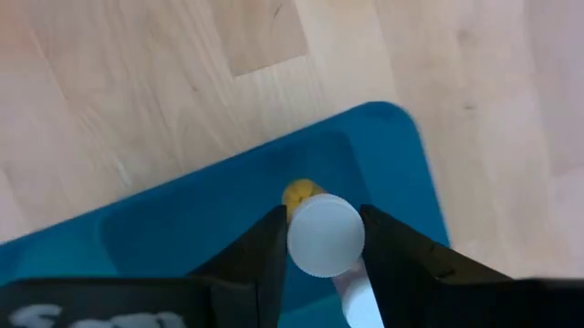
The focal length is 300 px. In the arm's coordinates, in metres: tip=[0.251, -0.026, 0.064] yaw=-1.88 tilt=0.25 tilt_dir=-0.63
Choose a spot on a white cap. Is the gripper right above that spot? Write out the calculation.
White cap: pixel (327, 229)
Spot straight below the gripper: (322, 215)
Error right in the image ≈ -0.001 m
Error up in the image ≈ -0.001 m
Image right, in the arm's axes = (cos(yaw), sin(yaw)) = (cos(-1.88), sin(-1.88)) = (-0.304, -0.953)
Image up, in the arm's axes = (-sin(yaw), cos(yaw)) = (0.953, -0.304)
Move = error right × image right + error up × image up = -0.001 × (-0.304, -0.953) + (-0.001) × (0.953, -0.304) = (-0.001, 0.001) m
Goal = tip + move = (0.251, -0.026) + (-0.001, 0.001) = (0.250, -0.025) m
Length of the move = √((-0.001)² + 0.001²) = 0.001 m
Lined up (within 0.02 m)? 0.001 < 0.02, so yes
